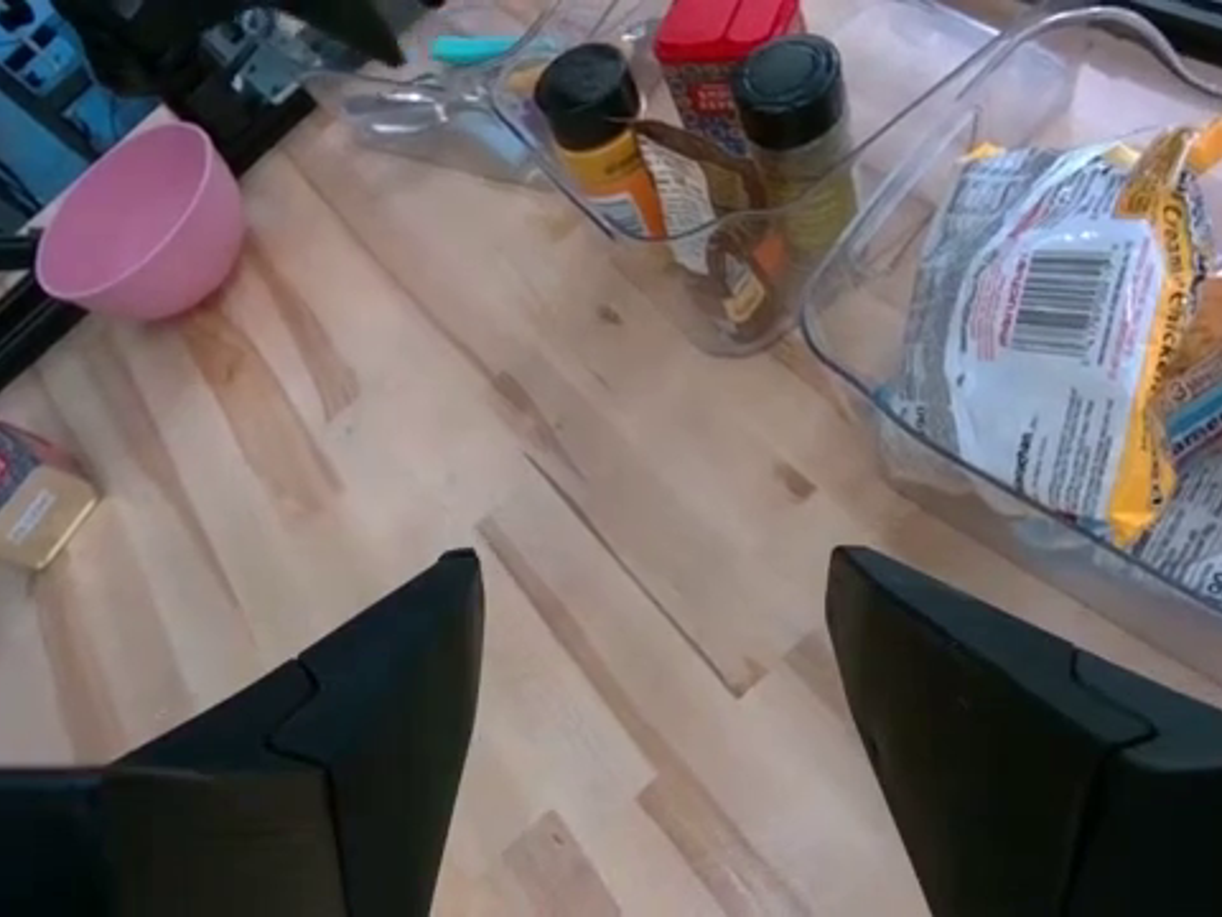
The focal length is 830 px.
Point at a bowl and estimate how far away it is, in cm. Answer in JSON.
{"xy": [146, 281], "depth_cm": 52.7}
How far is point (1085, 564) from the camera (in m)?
0.30
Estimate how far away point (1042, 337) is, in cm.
24.1
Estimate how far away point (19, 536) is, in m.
0.51
